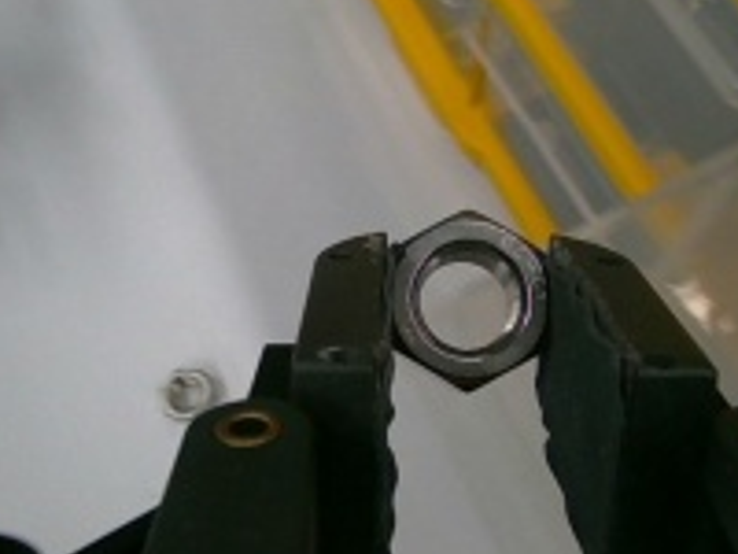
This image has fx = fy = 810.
- Along the viewing direction, how far away is the spot at pixel column 603, row 27?
- 22.9 centimeters
- Estimate the real-world distance between the spot at pixel column 142, row 507 and the spot at pixel column 60, row 374.
- 7.0 centimeters
- What is the true 3D distance from the spot at pixel column 603, row 27 to the spot at pixel column 201, row 256?
- 21.3 centimeters
- What's the z-distance of the spot at pixel column 536, row 5 from the camera?
- 26.3 centimeters
